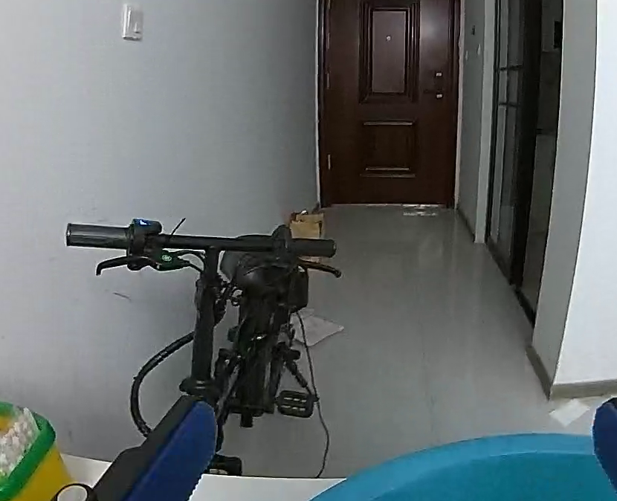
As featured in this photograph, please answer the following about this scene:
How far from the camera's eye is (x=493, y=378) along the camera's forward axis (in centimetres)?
161.6

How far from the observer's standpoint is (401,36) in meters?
3.569

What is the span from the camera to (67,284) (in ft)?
2.858

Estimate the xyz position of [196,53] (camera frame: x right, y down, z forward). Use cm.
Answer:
(-41.2, -67.0, 145.2)

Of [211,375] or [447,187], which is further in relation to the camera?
[447,187]

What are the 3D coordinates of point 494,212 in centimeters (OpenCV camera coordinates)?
(123.8, -26.0, 287.5)

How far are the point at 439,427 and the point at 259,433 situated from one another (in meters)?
0.601

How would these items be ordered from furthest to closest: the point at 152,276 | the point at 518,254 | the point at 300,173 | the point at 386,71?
the point at 386,71 → the point at 300,173 → the point at 518,254 → the point at 152,276

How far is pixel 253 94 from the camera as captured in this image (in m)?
2.138

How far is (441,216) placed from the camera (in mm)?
3709

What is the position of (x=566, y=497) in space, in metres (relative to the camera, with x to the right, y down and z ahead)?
(0.163, 0.166, 0.234)

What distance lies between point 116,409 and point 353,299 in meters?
1.526

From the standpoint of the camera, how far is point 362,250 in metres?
3.057

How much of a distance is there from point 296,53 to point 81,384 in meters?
2.699

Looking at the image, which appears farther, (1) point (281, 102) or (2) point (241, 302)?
(1) point (281, 102)

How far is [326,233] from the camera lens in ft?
11.306

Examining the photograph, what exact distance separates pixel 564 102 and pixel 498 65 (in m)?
1.454

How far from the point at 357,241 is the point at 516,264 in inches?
46.94

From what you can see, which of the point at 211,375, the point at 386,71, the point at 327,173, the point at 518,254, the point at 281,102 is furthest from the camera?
the point at 327,173

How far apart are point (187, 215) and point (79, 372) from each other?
720 millimetres

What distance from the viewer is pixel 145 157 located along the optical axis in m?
1.196

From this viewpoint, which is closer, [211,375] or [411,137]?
[211,375]

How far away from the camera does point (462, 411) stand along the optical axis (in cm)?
146.1
